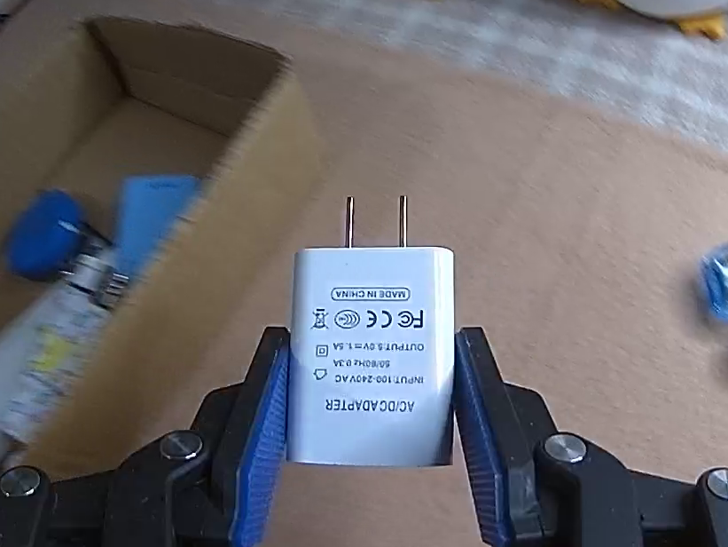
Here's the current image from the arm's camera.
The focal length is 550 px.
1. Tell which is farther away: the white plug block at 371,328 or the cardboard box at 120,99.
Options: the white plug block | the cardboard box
the cardboard box
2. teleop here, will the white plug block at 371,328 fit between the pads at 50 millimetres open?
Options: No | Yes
Yes
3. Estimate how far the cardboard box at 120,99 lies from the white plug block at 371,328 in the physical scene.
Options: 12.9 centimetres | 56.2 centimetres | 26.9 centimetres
26.9 centimetres
